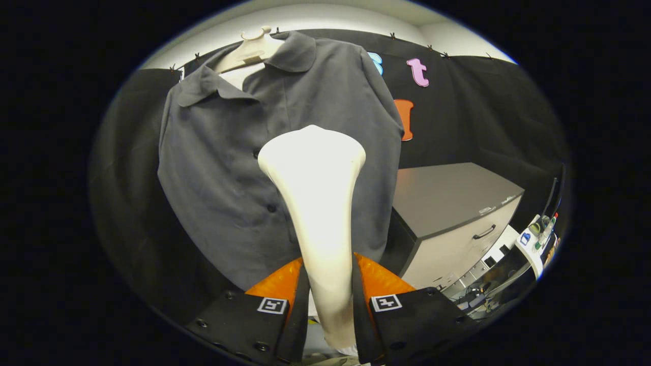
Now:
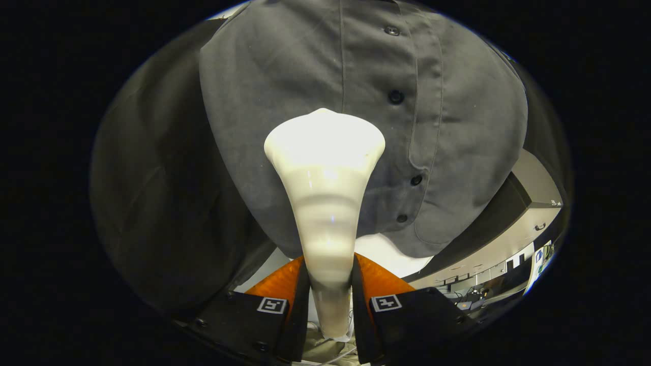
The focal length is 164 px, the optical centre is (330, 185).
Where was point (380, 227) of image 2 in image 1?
hidden
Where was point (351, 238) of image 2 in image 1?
moved
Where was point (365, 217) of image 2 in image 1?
hidden
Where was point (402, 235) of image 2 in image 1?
hidden
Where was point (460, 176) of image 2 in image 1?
hidden
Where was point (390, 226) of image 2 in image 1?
hidden
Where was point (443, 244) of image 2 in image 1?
hidden
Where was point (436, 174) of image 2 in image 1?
hidden
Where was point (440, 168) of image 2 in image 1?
hidden
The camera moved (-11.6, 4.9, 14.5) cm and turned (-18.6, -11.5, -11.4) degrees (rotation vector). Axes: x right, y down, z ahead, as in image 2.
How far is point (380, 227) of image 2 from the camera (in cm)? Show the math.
In image 1: hidden, so can't triangulate
Depth by eye ≈ 22.4 cm
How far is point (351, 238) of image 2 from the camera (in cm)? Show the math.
In image 1: it moved, so can't triangulate
Depth by eye ≈ 11.8 cm
